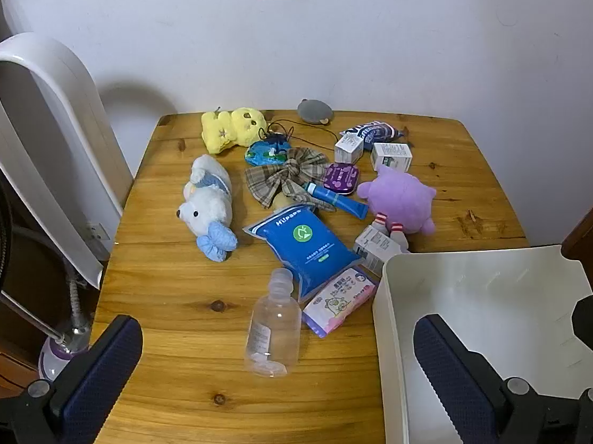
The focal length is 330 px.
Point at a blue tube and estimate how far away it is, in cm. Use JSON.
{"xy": [349, 206], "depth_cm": 45.6}
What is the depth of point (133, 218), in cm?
47.9
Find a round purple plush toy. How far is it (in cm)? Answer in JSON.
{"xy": [400, 198], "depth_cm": 41.9}
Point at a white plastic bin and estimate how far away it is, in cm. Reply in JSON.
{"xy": [509, 304], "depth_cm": 36.5}
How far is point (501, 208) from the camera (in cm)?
49.0
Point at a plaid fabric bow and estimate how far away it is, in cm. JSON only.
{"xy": [305, 165], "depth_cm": 50.4}
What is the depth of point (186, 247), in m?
0.445
